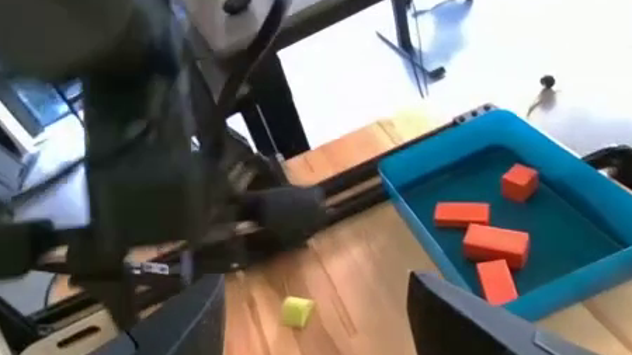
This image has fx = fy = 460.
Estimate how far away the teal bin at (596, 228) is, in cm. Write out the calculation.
True span ≈ 27.5 cm
Edge pixels: (406, 146), (612, 285)
Span in the image = √((612 − 406)² + (285 − 146)²) = 249 px
Distance from the camera = focal length × true span / span in the image = 460 × 27.5 / 249 = 50.8 cm
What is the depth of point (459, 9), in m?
2.805
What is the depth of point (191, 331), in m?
0.077
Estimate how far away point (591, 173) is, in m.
0.473
